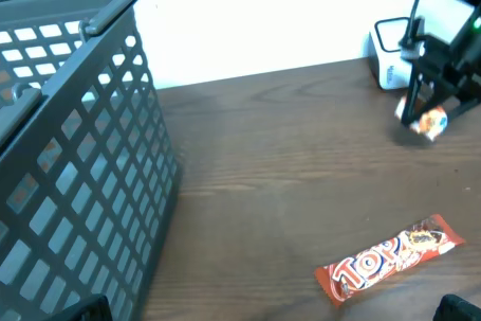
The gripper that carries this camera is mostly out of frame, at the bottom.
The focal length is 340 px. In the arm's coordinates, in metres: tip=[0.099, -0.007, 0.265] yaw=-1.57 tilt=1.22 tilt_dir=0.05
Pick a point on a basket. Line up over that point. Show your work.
Basket: pixel (54, 171)
Where the gripper would land: below the image
Offset right in the image ≈ -0.158 m
Offset up in the image ≈ 0.133 m
Image right, in the arm's axes = (cos(yaw), sin(yaw)) = (cos(-1.57), sin(-1.57)) = (0.001, -1.000)
Image up, in the arm's axes = (-sin(yaw), cos(yaw)) = (1.000, 0.001)
Move = offset right × image right + offset up × image up = -0.158 × (0.001, -1.000) + 0.133 × (1.000, 0.001) = (0.133, 0.158) m
New position = tip + move = (0.099, -0.007) + (0.133, 0.158) = (0.232, 0.151) m
Distance to move = √(0.133² + 0.158²) = 0.207 m
Already lined up (within 0.02 m)? 0.207 ≥ 0.02, so no
